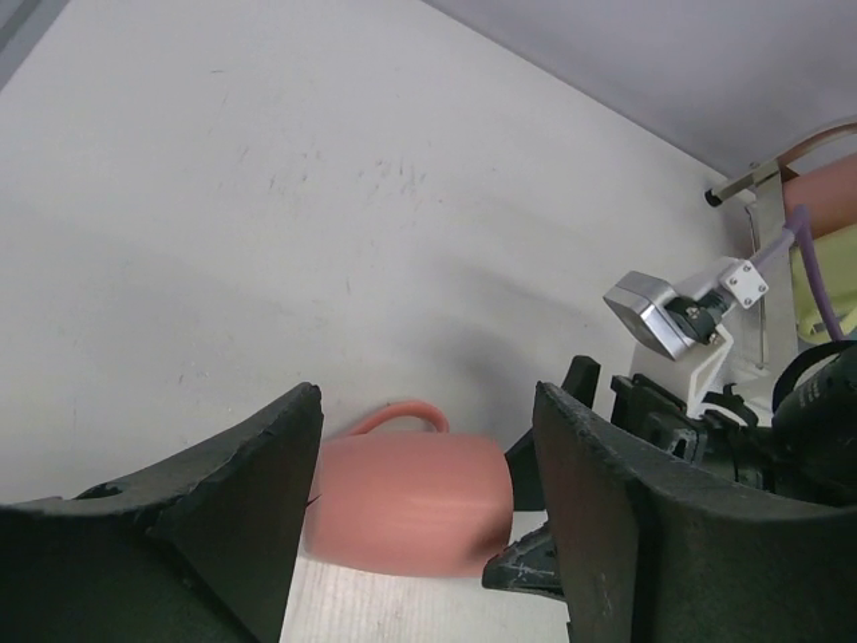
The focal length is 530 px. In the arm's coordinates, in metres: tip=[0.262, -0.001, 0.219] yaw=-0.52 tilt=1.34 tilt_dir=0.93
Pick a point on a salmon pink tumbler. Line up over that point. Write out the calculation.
Salmon pink tumbler: pixel (409, 503)
Spot straight below the gripper: (282, 483)
Gap right in the image ~ 0.051 m
Gap up in the image ~ -0.016 m
Image right, in the arm's axes = (cos(yaw), sin(yaw)) = (cos(-0.52), sin(-0.52)) = (0.868, -0.497)
Image up, in the arm's axes = (-sin(yaw), cos(yaw)) = (0.497, 0.868)
Move = gap right * image right + gap up * image up = 0.051 * (0.868, -0.497) + (-0.016) * (0.497, 0.868) = (0.036, -0.039) m
Target = tip + move = (0.262, -0.001) + (0.036, -0.039) = (0.298, -0.040) m
Length of the move = sqrt(0.036**2 + (-0.039)**2) = 0.053 m
Already lined up (within 0.02 m)? 0.053 >= 0.02, so no
